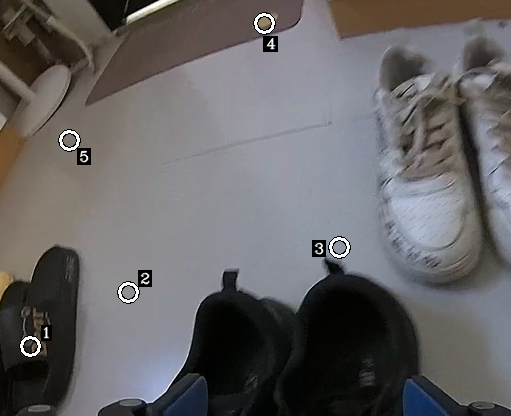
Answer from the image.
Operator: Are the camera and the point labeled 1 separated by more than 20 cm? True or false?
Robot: True.
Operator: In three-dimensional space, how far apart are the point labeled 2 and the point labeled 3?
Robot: 29.8 cm.
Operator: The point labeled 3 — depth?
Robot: 45.6 cm.
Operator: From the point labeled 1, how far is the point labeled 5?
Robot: 58.3 cm.
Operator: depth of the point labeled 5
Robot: 95.6 cm.
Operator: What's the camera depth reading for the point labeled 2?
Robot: 56.0 cm.
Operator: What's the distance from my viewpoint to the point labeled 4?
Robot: 86.3 cm.
